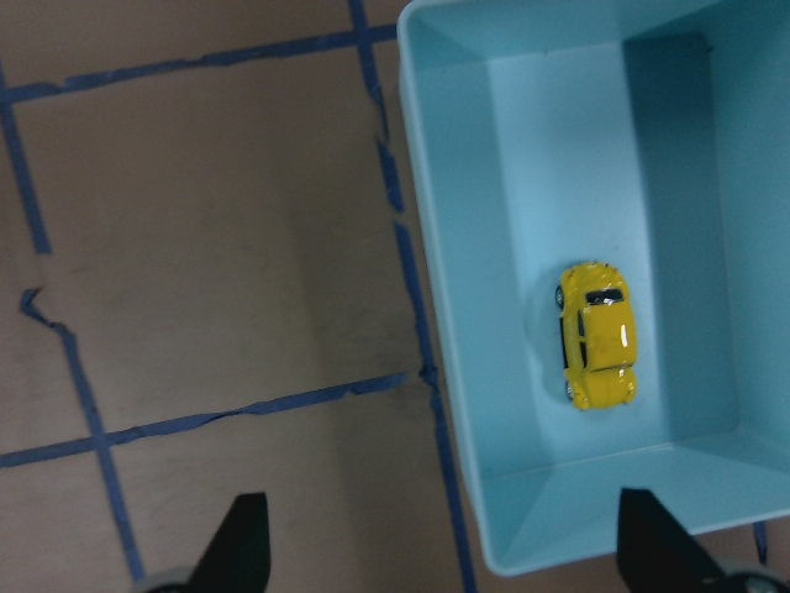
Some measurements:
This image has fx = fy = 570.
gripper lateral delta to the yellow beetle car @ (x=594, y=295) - right 120mm
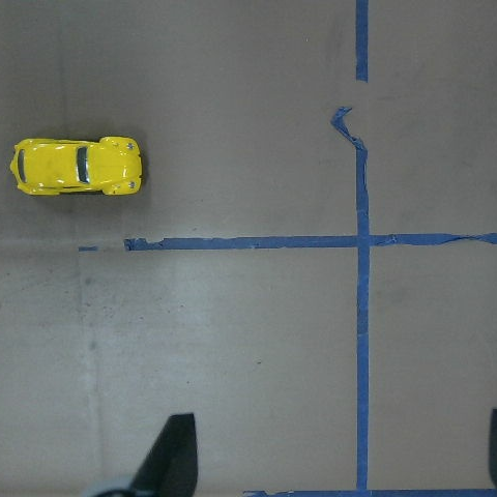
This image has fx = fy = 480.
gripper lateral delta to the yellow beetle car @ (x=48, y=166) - left 215mm
